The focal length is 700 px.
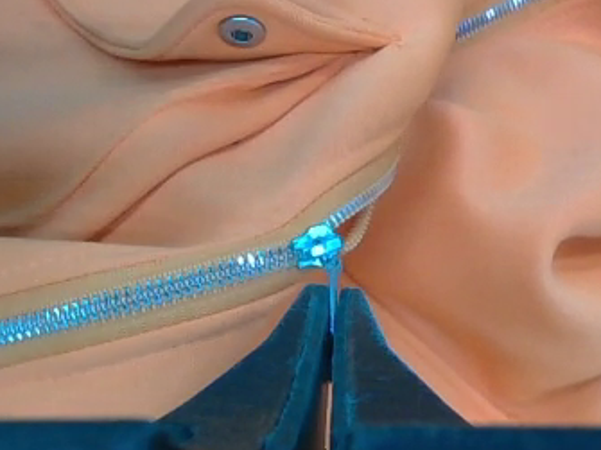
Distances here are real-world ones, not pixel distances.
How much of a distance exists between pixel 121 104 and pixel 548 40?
0.609ft

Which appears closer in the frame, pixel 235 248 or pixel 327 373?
pixel 327 373

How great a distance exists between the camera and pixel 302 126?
8.28 inches

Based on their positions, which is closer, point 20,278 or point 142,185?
point 20,278

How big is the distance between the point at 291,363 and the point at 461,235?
147 mm

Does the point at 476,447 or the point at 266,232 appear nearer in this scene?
the point at 476,447

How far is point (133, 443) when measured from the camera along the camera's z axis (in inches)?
1.41

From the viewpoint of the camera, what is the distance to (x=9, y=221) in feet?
0.719

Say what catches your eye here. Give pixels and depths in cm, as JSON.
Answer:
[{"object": "silver zipper slider", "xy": [318, 248], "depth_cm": 17.3}]

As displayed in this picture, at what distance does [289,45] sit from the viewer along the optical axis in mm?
229

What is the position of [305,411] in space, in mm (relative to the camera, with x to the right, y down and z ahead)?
(1, 23, 88)

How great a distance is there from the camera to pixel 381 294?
26.5 cm

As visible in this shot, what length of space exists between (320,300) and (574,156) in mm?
149

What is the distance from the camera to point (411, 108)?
0.218m

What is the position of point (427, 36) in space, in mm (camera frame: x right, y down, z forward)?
(43, -63, 230)

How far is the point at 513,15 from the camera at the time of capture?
12.01 inches

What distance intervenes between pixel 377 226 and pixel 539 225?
5.9 centimetres

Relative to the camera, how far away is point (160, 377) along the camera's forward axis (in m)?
0.180
